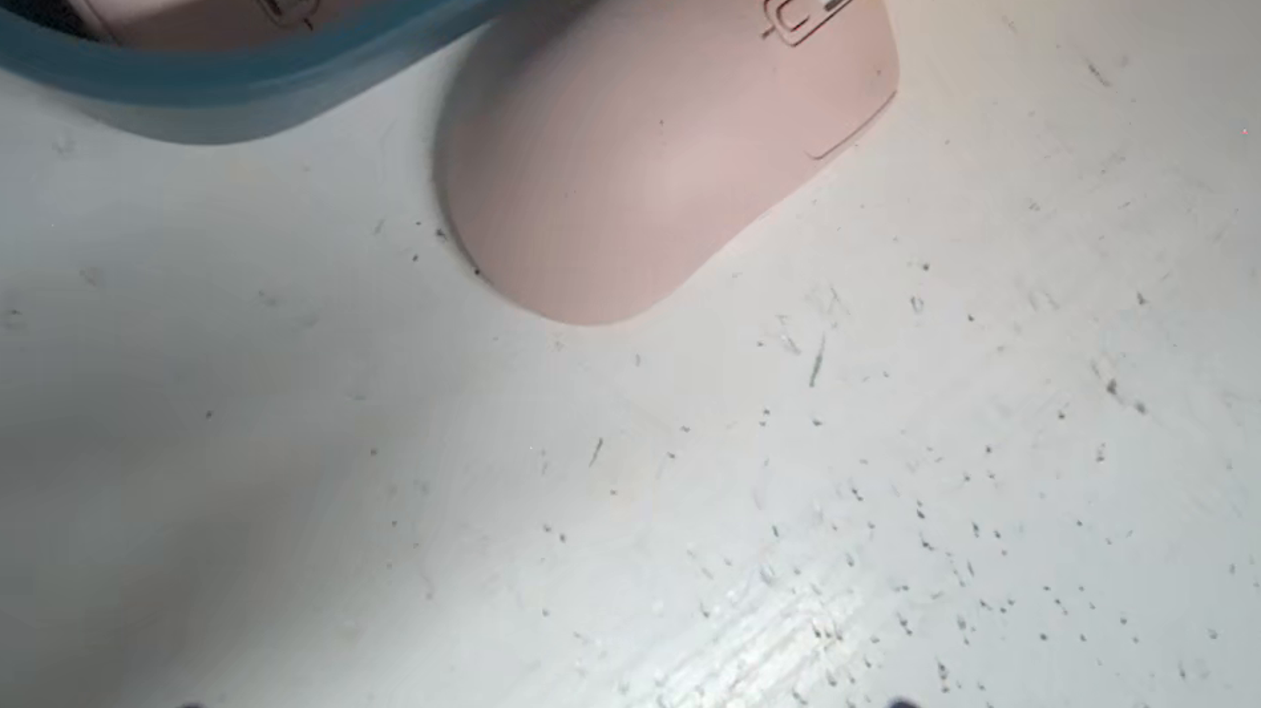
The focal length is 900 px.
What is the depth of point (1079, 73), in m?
0.245
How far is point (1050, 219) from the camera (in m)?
0.234
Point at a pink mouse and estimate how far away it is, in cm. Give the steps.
Location: (719, 76)
Opposite edges: (587, 8), (753, 220)
Size in pixels = √((753 - 587)² + (220 - 8)²) = 269 px
True size ≈ 5.0 cm
Depth = focal length × true size / size in pixels = 900 × 5.0 / 269 = 16.7 cm
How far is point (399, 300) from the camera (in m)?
0.183
